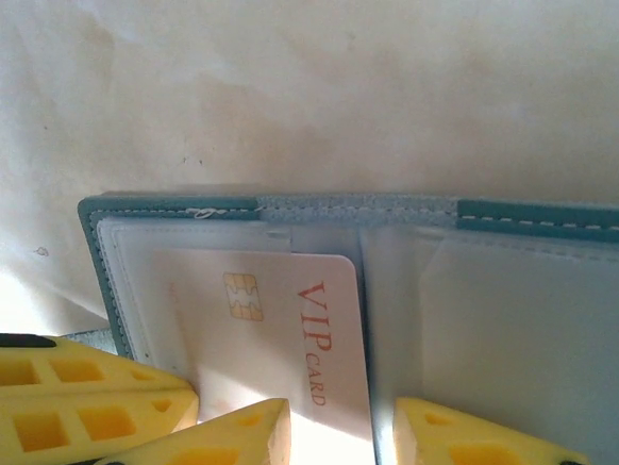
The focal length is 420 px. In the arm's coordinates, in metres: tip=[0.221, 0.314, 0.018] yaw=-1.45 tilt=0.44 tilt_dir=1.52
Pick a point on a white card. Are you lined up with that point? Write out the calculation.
White card: at (266, 319)
Where the gripper would land: (344, 415)
Gap right in the image ≈ -0.019 m
Gap up in the image ≈ 0.020 m
Image right, in the arm's axes = (cos(yaw), sin(yaw)) = (cos(-1.45), sin(-1.45)) = (0.121, -0.993)
Image up, in the arm's axes = (-sin(yaw), cos(yaw)) = (0.993, 0.121)
Move = gap right × image right + gap up × image up = -0.019 × (0.121, -0.993) + 0.020 × (0.993, 0.121) = (0.018, 0.021) m
Goal = tip + move = (0.221, 0.314) + (0.018, 0.021) = (0.239, 0.335) m
Distance to move = √(0.018² + 0.021²) = 0.028 m
Lined up (within 0.02 m)? 0.028 ≥ 0.02, so no
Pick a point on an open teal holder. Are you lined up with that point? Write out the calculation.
Open teal holder: at (553, 218)
Where the gripper would land: (344, 415)
Gap right in the image ≈ 0.034 m
Gap up in the image ≈ 0.048 m
Image right, in the arm's axes = (cos(yaw), sin(yaw)) = (cos(-1.45), sin(-1.45)) = (0.121, -0.993)
Image up, in the arm's axes = (-sin(yaw), cos(yaw)) = (0.993, 0.121)
Move = gap right × image right + gap up × image up = 0.034 × (0.121, -0.993) + 0.048 × (0.993, 0.121) = (0.052, -0.028) m
Goal = tip + move = (0.221, 0.314) + (0.052, -0.028) = (0.273, 0.286) m
Distance to move = √(0.052² + (-0.028)²) = 0.059 m
Lined up (within 0.02 m)? 0.059 ≥ 0.02, so no
